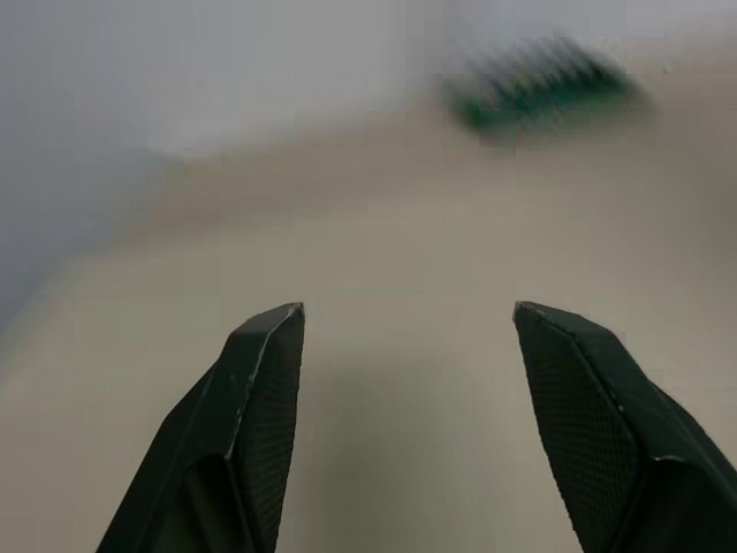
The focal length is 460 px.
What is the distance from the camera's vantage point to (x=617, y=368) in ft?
0.22

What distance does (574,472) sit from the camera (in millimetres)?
75

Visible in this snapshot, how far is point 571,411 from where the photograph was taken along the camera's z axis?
0.07 m

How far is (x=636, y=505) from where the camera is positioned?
0.06m

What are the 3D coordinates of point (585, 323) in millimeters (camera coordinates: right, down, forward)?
(38, 8, 80)

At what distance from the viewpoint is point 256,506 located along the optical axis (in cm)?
6.4

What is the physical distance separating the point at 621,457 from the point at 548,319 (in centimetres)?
2.9

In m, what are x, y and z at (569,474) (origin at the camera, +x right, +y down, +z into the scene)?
(0.034, 0.033, 0.076)

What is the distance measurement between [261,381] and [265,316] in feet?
0.07

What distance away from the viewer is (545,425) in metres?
0.09

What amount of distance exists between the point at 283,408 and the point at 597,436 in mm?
51

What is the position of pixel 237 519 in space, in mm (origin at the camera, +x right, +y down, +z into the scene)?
(-18, 33, 62)

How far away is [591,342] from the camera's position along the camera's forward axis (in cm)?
7.3

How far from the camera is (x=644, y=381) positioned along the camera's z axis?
0.07 metres

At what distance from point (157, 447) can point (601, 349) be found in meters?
0.07

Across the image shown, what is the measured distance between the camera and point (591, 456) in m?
0.07
